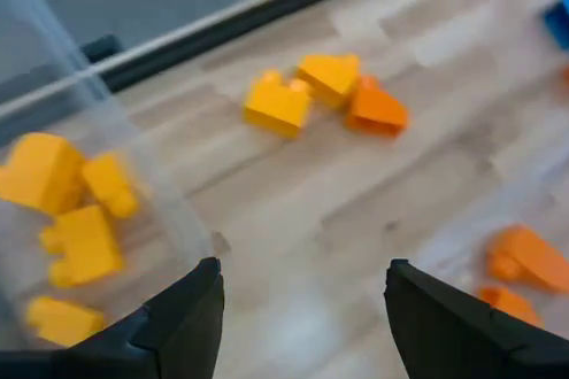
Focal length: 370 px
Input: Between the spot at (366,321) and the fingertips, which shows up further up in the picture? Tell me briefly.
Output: In the picture, the fingertips appear further up.
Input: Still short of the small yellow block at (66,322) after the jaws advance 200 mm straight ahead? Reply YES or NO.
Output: NO.
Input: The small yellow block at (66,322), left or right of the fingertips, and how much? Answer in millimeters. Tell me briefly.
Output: 187 mm left, approximately.
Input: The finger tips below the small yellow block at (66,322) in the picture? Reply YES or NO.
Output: NO.
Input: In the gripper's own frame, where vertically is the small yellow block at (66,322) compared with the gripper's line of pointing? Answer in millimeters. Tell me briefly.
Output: Roughly 143 mm down.
